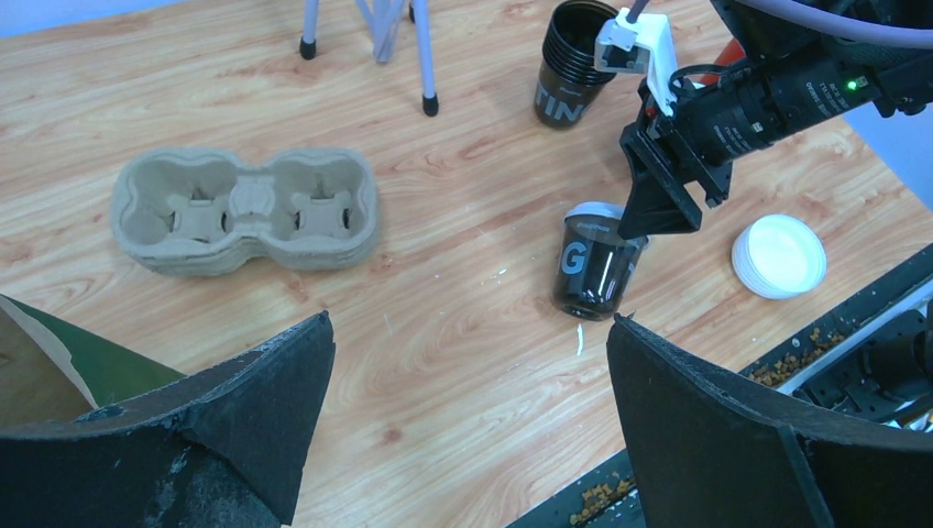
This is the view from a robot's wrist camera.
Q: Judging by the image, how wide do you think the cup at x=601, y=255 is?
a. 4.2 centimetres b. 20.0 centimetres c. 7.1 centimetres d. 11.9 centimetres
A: c
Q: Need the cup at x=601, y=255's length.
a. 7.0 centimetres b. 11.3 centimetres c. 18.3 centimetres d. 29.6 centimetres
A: b
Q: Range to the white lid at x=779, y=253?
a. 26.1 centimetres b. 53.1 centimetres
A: b
